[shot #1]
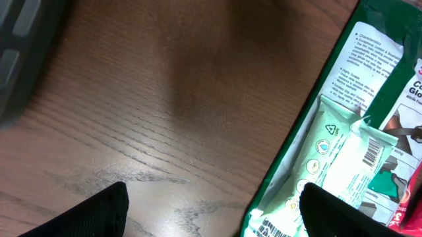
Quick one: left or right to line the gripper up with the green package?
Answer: Right.
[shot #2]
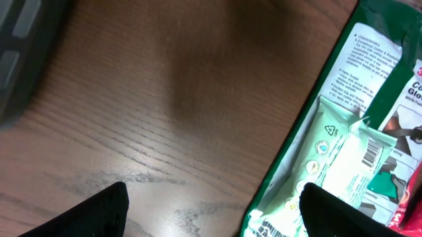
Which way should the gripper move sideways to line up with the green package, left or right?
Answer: Right.
